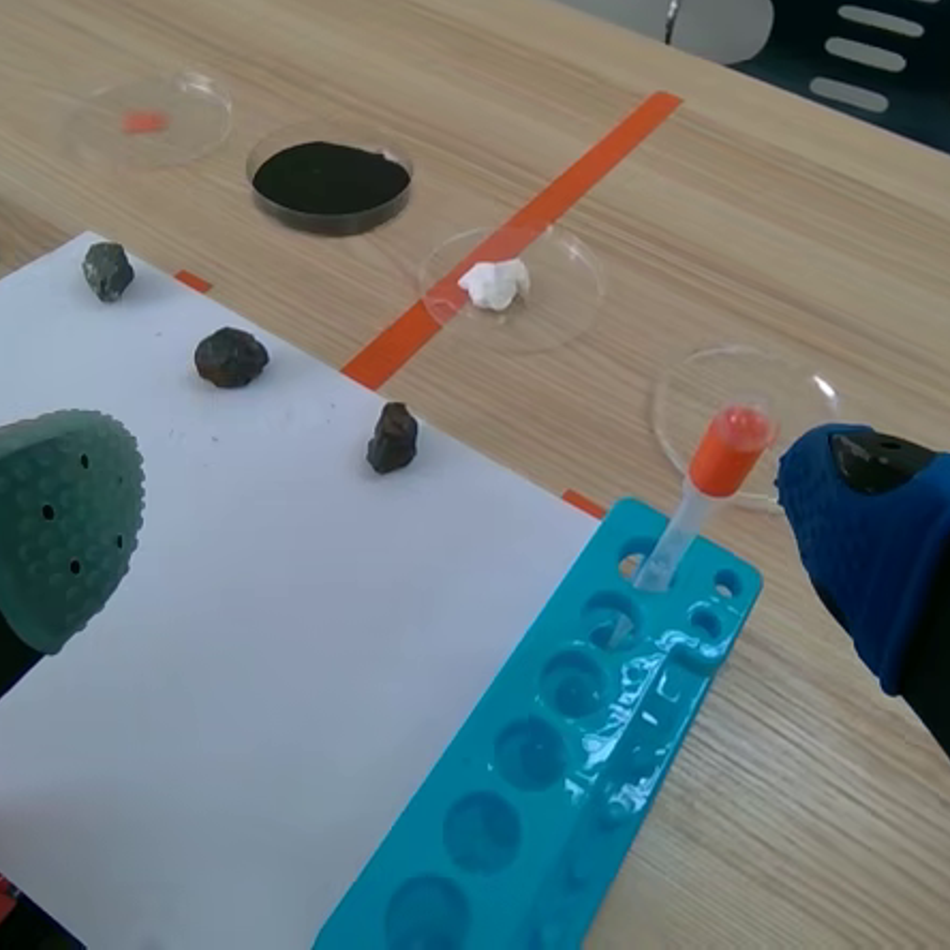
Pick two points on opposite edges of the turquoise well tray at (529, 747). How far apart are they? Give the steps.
Real size ~ 5.2 cm
Edge pixels: (470, 714), (639, 831)
Size in pixels = sqrt((639 - 470)**2 + (831 - 714)**2) = 206 px
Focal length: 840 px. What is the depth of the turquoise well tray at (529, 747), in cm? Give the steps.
Depth = focal length * real size / size in pixels = 840 * 5.2 / 206 = 21.2 cm
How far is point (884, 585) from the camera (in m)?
0.095
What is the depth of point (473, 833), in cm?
20.0
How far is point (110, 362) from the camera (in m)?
0.363
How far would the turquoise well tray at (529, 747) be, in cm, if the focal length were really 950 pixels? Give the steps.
Depth = focal length * real size / size in pixels = 950 * 5.2 / 206 = 24.0 cm
